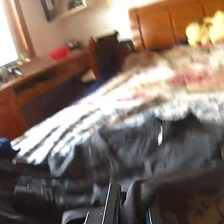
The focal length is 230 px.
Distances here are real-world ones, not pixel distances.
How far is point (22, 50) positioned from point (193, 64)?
162.0cm

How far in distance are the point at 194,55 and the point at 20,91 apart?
128.8cm

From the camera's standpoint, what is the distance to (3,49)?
195.4 cm

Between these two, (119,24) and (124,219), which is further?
(119,24)

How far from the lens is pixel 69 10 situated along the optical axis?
2.193 metres

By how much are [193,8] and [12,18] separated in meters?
1.723

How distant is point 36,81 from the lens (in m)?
1.704

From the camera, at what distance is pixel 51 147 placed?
80.2 cm

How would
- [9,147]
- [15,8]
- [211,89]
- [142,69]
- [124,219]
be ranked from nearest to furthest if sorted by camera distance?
1. [124,219]
2. [9,147]
3. [211,89]
4. [142,69]
5. [15,8]

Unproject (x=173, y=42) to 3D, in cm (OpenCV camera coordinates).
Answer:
(53.6, -63.1, 190.8)

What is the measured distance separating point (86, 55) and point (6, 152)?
5.312 ft

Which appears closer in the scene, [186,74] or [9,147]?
[9,147]

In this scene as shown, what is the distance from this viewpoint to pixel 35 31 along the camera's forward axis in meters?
2.175

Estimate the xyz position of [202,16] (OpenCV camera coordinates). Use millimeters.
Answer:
(755, -835, 1710)

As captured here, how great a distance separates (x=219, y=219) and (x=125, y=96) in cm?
86.7

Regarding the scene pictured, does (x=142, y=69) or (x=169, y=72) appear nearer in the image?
(x=169, y=72)

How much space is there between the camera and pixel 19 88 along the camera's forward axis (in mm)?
1556

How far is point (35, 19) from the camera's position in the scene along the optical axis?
2.177 m

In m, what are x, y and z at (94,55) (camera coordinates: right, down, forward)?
(-0.126, -0.407, 1.586)

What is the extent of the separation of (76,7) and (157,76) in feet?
4.372

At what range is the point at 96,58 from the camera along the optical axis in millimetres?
1598

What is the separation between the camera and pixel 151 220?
0.086 meters

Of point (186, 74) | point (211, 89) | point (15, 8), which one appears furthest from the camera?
point (15, 8)
